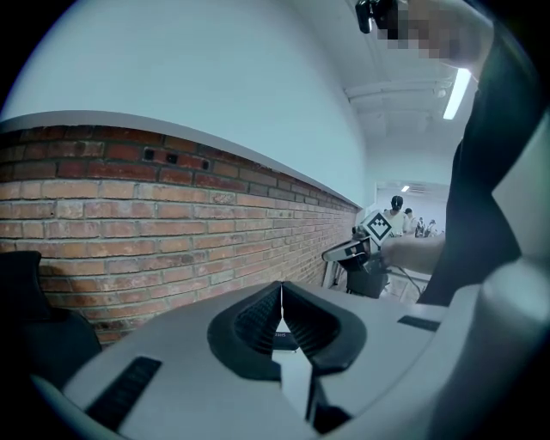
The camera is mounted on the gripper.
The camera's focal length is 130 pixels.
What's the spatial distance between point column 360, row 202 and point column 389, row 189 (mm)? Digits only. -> 2752
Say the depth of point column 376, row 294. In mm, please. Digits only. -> 1012
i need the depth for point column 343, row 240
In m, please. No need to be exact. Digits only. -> 2.03
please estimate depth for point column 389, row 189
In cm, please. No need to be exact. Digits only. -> 350
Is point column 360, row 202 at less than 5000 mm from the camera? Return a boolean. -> True
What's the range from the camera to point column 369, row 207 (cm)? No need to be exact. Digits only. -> 265
